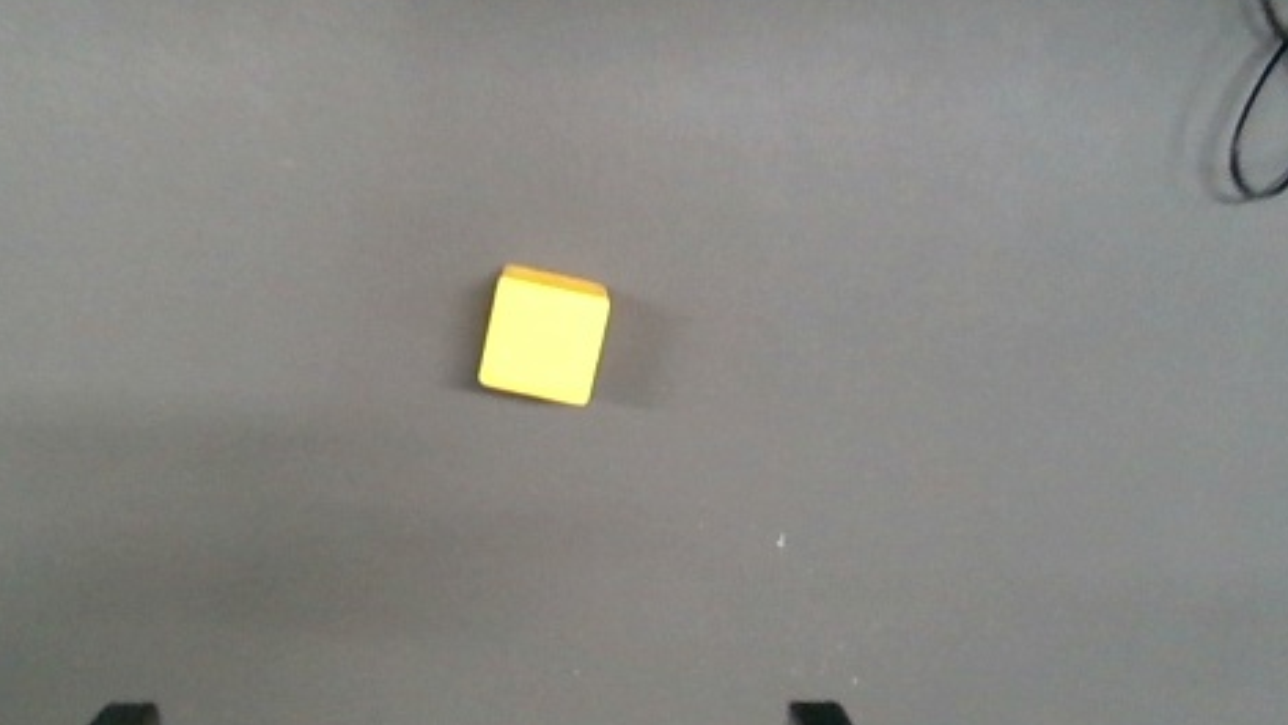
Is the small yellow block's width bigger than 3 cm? yes
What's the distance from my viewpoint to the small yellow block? 47 cm
